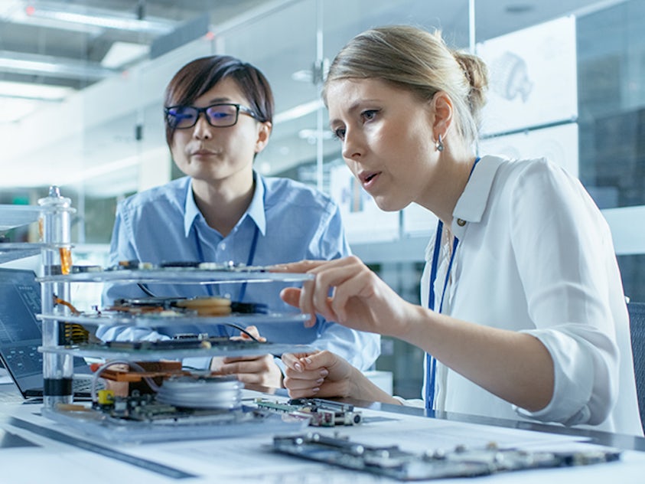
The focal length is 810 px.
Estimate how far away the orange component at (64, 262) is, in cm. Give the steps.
Edge pixels: (64, 247), (67, 274)
Actual size ~ 4.0 cm
Size in pixels = sqrt((67 - 64)**2 + (274 - 247)**2) = 27 px
Distance = focal length * actual size / size in pixels = 810 * 4.0 / 27 = 120.0 cm
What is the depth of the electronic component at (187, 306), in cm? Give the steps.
Edge pixels: (110, 306), (267, 306)
Actual size ~ 18.5 cm
Size in pixels = 267 - 110 = 157 px
Distance = focal length * actual size / size in pixels = 810 * 18.5 / 157 = 95.4 cm
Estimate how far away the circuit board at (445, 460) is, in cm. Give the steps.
Edge pixels: (272, 442), (611, 462)
Actual size ~ 31.5 cm
Size in pixels = sqrt((611 - 272)**2 + (462 - 442)**2) = 340 px
Distance = focal length * actual size / size in pixels = 810 * 31.5 / 340 = 75.0 cm
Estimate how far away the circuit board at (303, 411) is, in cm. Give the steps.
Edge pixels: (260, 408), (357, 411)
Actual size ~ 13.1 cm
Size in pixels = sqrt((357 - 260)**2 + (411 - 408)**2) = 97 px
Distance = focal length * actual size / size in pixels = 810 * 13.1 / 97 = 109.4 cm
